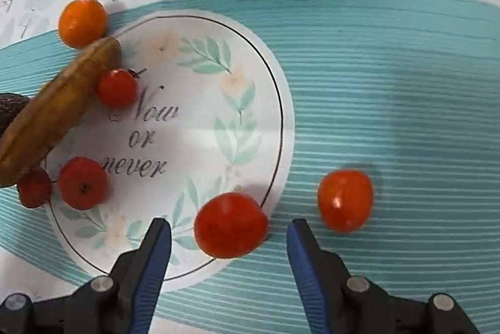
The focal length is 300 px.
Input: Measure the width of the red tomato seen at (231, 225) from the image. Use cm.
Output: roughly 3.6 cm
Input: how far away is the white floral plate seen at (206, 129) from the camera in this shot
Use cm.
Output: roughly 18.4 cm
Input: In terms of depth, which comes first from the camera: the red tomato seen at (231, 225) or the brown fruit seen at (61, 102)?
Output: the red tomato
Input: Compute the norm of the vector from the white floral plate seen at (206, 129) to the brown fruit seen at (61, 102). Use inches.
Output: roughly 3.8 in
